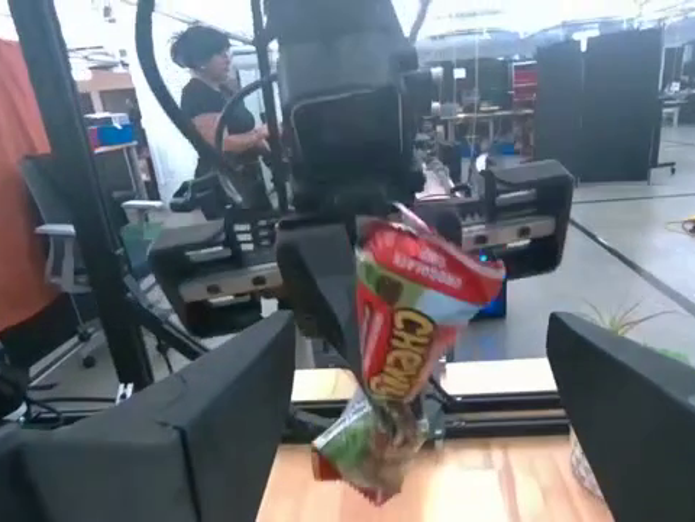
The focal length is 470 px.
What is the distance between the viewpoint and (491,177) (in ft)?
0.699

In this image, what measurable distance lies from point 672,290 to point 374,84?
3.334 metres

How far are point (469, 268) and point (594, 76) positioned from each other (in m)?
5.803

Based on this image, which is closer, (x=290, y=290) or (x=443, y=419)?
(x=290, y=290)

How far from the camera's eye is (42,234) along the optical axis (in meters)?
2.683

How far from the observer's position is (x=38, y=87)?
21.64 inches

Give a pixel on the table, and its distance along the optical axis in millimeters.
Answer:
(517,485), 543 millimeters

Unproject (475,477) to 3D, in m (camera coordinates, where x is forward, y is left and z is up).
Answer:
(0.564, -0.159, -0.267)

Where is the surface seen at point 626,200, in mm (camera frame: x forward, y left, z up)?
(4671, -2945, 635)

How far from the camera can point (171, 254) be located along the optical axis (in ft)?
0.685

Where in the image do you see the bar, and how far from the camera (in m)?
[401, 341], 0.134 m

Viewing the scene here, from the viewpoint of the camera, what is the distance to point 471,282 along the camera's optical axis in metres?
0.125

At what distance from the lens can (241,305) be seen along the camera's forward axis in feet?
0.758

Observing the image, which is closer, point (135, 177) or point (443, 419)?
point (443, 419)

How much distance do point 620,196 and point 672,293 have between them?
2468 millimetres

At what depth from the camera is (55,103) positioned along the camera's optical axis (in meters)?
0.556

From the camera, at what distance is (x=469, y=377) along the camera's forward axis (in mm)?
741

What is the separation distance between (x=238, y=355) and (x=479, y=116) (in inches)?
223.78
